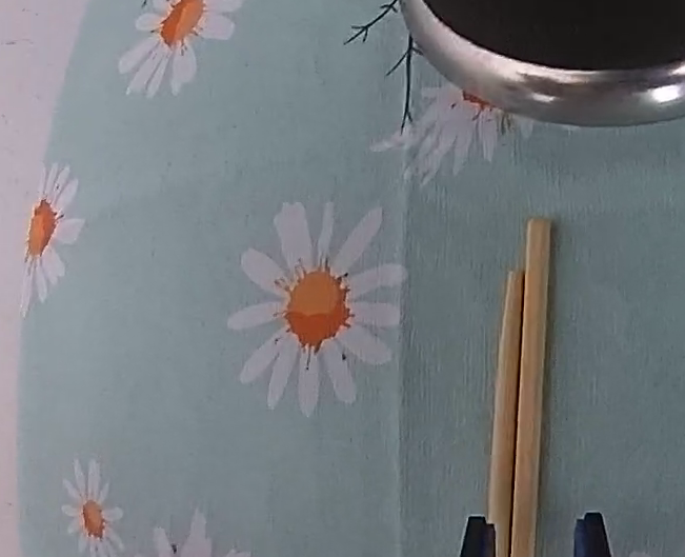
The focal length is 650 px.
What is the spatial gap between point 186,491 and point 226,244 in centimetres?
7.2

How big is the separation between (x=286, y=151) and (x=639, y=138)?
9.6 cm

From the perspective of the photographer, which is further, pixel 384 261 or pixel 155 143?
pixel 155 143

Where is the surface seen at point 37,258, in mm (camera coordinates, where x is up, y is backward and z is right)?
(12, -248, -128)

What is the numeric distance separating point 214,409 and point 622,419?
11.2cm

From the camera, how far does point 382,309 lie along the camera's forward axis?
15.7 centimetres

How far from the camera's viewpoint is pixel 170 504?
0.186 m

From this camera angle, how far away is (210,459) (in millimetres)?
180

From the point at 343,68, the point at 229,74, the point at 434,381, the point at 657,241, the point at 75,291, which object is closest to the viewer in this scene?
the point at 657,241

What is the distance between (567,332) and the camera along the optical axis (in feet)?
0.436

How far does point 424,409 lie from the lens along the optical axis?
147mm

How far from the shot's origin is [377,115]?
0.170m

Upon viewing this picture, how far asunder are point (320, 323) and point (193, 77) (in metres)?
0.106

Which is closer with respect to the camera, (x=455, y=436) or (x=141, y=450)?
(x=455, y=436)

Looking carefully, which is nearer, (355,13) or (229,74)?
(355,13)

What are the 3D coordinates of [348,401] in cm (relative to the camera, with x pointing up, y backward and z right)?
(-3.0, -15.8, 0.1)

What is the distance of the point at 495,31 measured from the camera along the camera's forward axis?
13.2 cm

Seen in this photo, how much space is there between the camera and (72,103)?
0.843 feet

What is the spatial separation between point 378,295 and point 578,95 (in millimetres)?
67

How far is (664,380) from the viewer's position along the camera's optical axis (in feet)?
0.393

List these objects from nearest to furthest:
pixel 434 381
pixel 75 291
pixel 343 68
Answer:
pixel 434 381
pixel 343 68
pixel 75 291

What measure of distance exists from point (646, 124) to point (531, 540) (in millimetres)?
97

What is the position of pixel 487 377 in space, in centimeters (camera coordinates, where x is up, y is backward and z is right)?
(-2.2, -14.0, 3.2)
